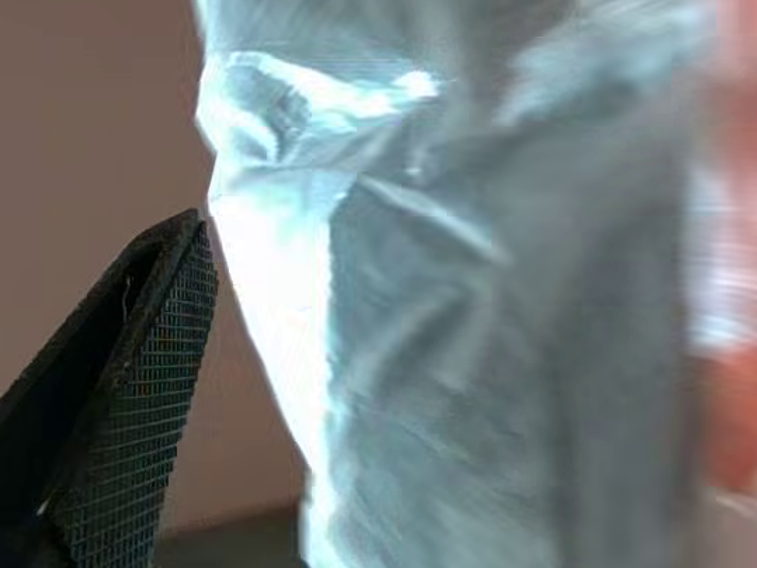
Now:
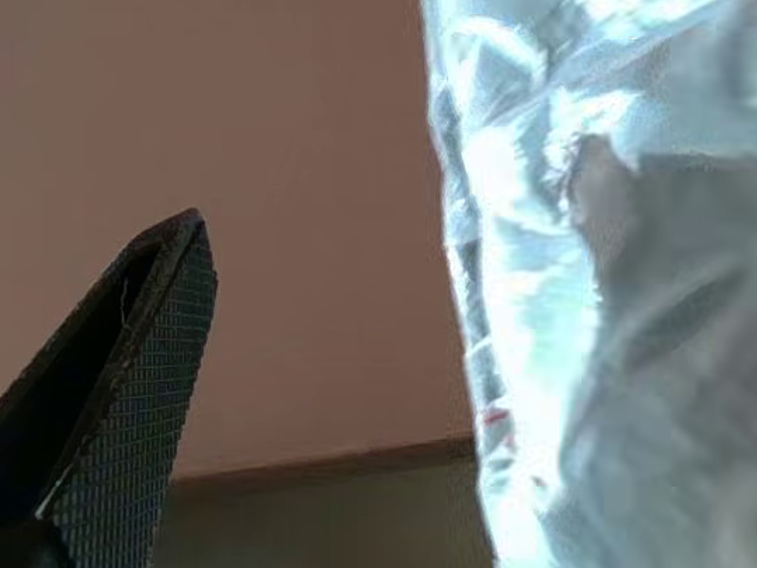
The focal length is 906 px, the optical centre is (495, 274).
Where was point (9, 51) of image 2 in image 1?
out of view
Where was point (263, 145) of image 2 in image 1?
[188, 192]
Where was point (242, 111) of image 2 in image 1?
[164, 162]
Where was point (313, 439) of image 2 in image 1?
[271, 473]
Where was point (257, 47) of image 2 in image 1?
[172, 99]
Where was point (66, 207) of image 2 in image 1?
[2, 272]
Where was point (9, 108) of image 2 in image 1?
out of view
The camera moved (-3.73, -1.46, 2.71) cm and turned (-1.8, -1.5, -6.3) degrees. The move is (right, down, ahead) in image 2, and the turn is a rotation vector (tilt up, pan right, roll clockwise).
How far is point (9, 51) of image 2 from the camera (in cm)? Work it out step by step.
Match in image 1: out of view, so can't triangulate
Depth by eye ≈ 66.1 cm
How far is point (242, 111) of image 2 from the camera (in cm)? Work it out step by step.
Match in image 1: (164, 162)
Lens distortion: small
Without the rotation = (164, 162) rotated by (1.8, 1.5, 6.3) degrees = (205, 100)
Parallax in x = 205 - 242 = -37 px
Pixels from centre = 205 - 495 = -290 px
Depth = (focal length · move right - pixels from centre · move ahead) / parallax = (906 · (-3.73) - (-290) · 2.71) / (-37) = (-3379.38 - (-785.9)) / (-37) = -2593.48 / (-37) = 70.1 cm
